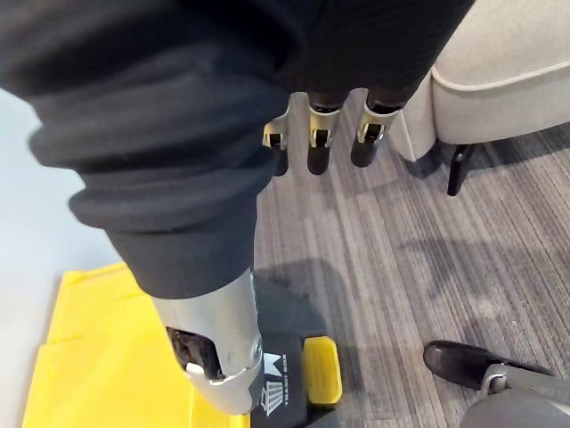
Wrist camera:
Could you figure out which of pixel (206, 293) and pixel (435, 353) is farther away?
[A] pixel (206, 293)
[B] pixel (435, 353)
B
How far is pixel (408, 352) from where the picture was taken?
[A] 0.546m
[B] 0.270m
A
Quick check: how far is pixel (468, 119) from pixel (334, 79)?
[A] 0.281m
[B] 0.414m
[C] 0.129m
[D] 0.190m
B
